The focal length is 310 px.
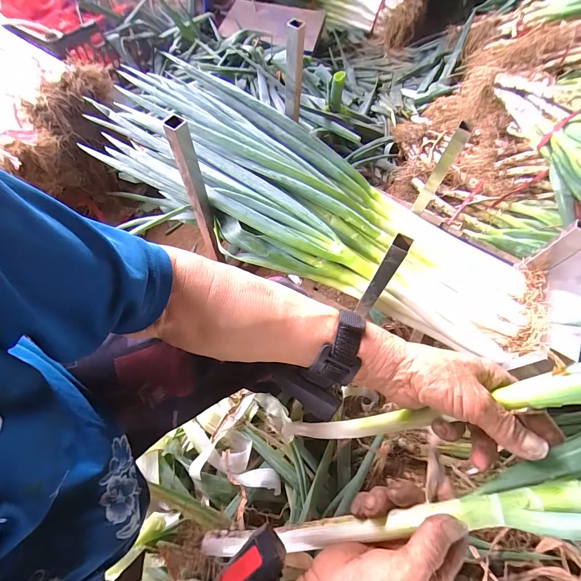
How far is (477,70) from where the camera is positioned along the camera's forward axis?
31.88 inches

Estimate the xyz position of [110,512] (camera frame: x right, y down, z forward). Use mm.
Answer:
(-171, 210, 297)

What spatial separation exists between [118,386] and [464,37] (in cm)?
151.5

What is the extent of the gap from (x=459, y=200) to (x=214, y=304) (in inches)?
31.56

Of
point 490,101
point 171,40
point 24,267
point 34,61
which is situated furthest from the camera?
point 171,40

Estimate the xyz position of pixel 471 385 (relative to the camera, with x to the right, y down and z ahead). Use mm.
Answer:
(138, 73, 240)

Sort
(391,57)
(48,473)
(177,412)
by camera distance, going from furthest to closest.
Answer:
(391,57) > (177,412) > (48,473)

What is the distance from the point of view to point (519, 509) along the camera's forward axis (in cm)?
23.2

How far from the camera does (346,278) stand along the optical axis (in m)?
0.582

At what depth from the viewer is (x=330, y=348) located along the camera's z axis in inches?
10.19

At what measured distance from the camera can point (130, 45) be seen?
105.7cm

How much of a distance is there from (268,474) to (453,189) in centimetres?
80.4

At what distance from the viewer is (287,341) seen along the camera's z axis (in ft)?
0.859

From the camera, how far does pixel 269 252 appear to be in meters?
0.584

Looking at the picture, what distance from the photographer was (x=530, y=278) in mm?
625

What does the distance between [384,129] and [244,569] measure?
111.7 centimetres

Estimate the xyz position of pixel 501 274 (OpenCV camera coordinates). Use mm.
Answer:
(434, -33, 647)

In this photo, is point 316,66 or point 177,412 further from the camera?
point 316,66

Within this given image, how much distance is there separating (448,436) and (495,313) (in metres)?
0.419

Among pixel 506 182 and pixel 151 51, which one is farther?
pixel 151 51

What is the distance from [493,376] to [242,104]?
2.264 feet

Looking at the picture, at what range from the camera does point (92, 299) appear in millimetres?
211

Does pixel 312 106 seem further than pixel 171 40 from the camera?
No
